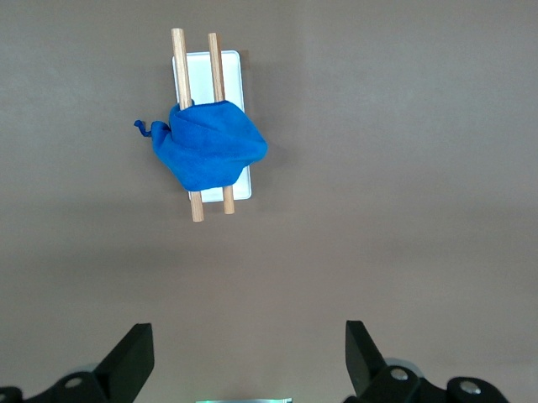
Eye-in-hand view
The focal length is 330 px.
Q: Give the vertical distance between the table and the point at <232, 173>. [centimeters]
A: 11.2 centimeters
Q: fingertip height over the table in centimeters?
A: 40.9 centimeters
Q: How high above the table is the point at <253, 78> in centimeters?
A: 0.0 centimeters
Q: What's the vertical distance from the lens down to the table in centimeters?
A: 55.7 centimeters
